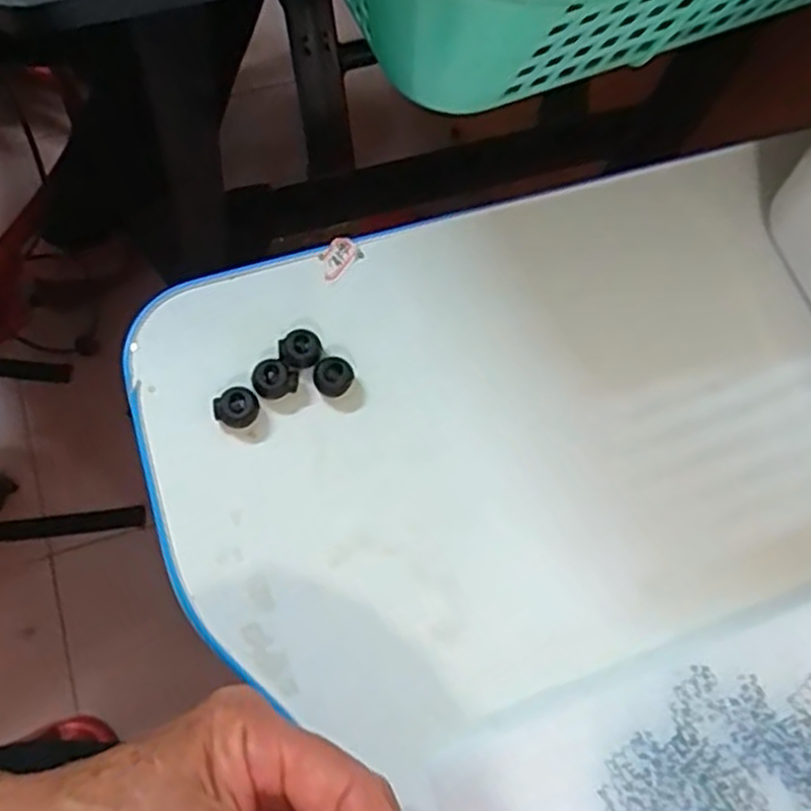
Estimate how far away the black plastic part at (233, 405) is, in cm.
34.9
